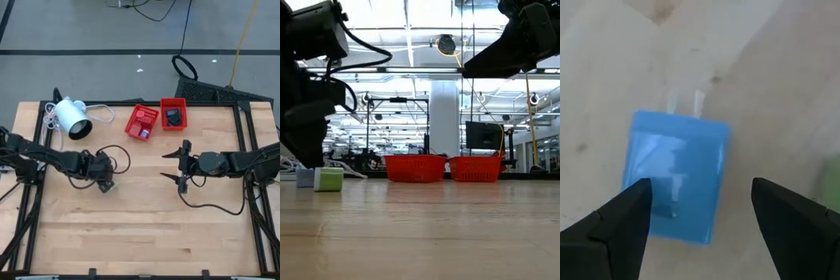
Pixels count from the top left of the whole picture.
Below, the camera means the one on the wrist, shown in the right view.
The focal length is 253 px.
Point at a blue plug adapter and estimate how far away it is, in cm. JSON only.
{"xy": [675, 175], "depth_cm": 11.8}
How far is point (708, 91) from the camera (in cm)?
14.9
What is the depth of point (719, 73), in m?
0.149
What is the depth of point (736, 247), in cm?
14.2
